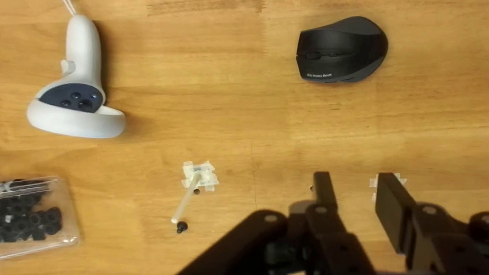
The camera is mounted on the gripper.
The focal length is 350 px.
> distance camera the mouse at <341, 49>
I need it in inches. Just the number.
14.9
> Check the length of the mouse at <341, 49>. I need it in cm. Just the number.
10.4
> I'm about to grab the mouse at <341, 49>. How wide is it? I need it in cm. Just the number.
6.8
